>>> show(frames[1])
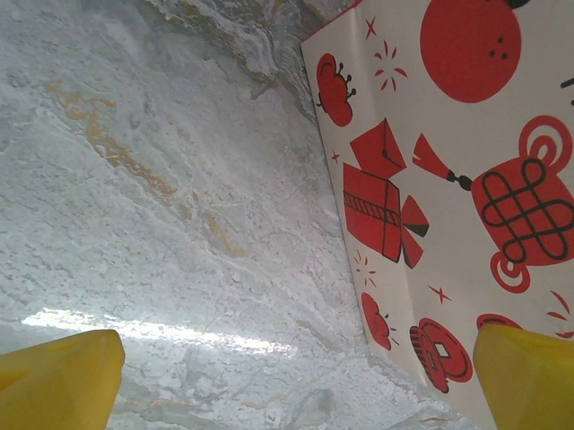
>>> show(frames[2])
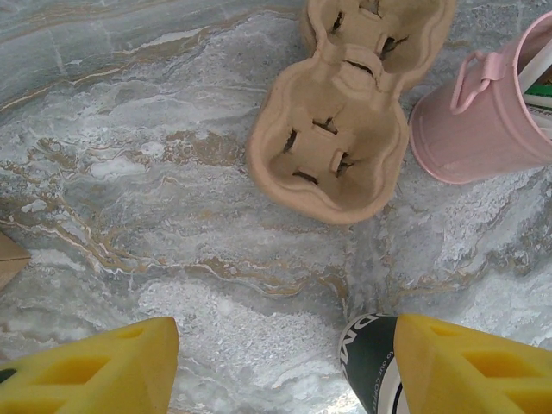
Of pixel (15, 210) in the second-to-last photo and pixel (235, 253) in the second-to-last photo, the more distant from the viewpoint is pixel (235, 253) in the second-to-last photo.
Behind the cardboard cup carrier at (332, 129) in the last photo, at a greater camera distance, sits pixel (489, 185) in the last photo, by 0.045 m.
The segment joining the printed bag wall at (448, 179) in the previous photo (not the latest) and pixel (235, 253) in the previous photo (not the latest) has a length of 0.120 m.
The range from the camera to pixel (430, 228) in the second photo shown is 0.305 m.
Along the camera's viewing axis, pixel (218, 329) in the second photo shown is 0.263 m out.
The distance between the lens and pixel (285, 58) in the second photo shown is 0.292 m.
